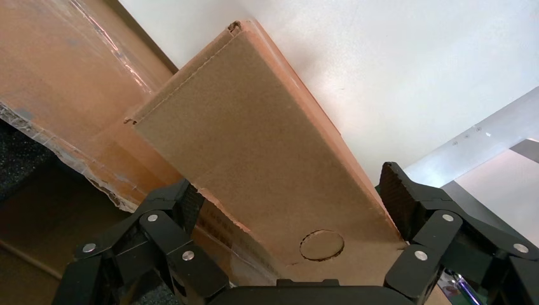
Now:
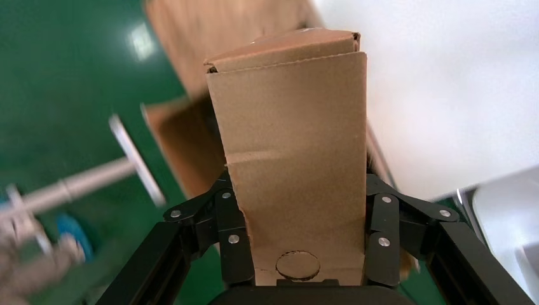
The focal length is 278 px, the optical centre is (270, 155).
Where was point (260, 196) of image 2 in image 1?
moved
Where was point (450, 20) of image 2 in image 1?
out of view
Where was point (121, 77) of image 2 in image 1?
out of view
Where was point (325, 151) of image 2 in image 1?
moved
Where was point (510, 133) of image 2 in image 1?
[407, 124]
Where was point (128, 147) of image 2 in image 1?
out of view
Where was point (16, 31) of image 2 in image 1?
out of view
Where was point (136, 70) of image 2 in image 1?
out of view
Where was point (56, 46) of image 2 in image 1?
out of view
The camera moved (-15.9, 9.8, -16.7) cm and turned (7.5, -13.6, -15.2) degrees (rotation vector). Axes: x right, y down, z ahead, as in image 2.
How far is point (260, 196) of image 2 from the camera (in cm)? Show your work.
Match in image 1: it moved, so can't triangulate
Estimated depth ~ 11.2 cm
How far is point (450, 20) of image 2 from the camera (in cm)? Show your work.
Match in image 1: out of view, so can't triangulate
Estimated depth ~ 42.1 cm
